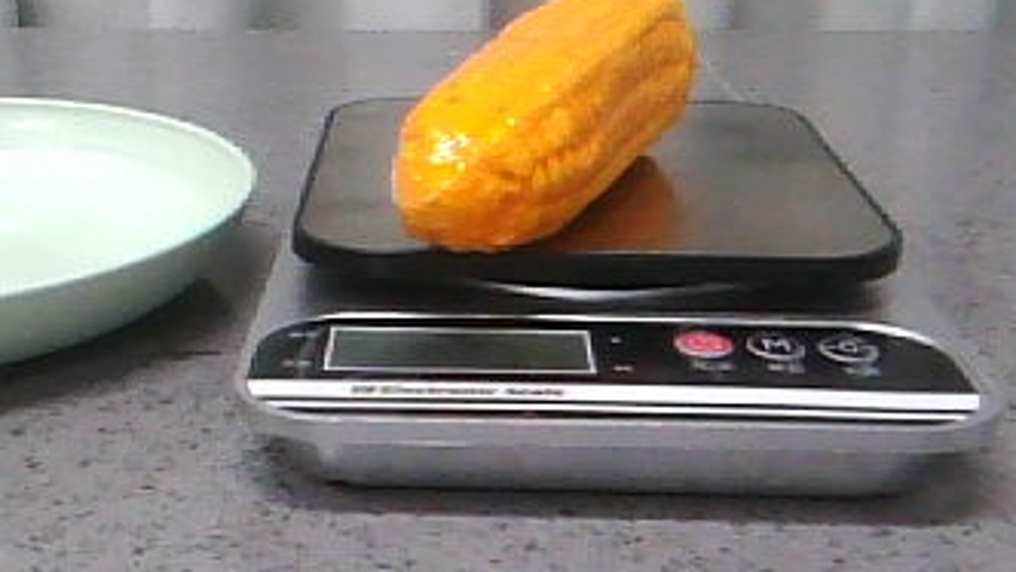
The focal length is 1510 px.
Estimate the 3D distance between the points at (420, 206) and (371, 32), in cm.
50.8
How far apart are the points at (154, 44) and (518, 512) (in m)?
0.543
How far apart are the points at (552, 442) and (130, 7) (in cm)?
59.5
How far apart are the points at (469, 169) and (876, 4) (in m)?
0.601
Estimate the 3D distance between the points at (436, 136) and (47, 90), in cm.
57.6
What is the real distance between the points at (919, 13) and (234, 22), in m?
0.348
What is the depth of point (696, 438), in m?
0.275
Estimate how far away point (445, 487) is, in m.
0.293
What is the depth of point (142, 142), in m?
0.464
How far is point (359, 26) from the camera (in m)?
0.781
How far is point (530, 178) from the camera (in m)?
0.302
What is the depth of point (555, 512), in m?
0.291
